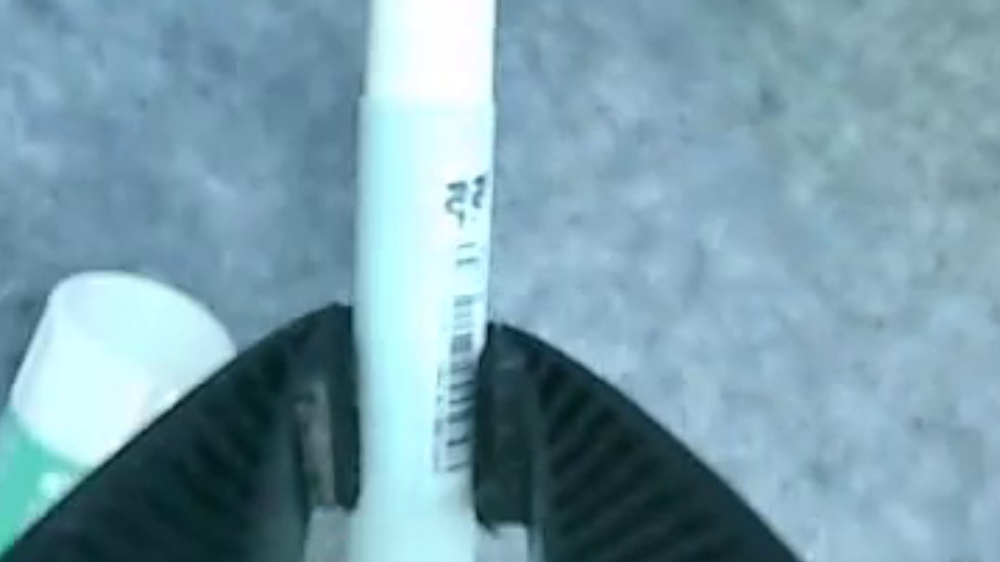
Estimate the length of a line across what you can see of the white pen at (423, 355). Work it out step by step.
True size ≈ 1.2 cm
Opposite edges: (357, 353), (477, 357)
Size in the image = √((477 - 357)² + (357 - 353)²) = 120 px
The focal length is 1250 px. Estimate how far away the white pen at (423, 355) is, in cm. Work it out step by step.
Distance from the camera = focal length · true size / size in the image = 1250 · 1.2 / 120 = 12.5 cm
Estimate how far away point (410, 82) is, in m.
0.116
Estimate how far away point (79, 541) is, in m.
0.092
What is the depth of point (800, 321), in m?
0.146
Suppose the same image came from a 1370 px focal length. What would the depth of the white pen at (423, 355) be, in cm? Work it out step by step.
Distance from the camera = focal length · true size / size in the image = 1370 · 1.2 / 120 = 13.7 cm
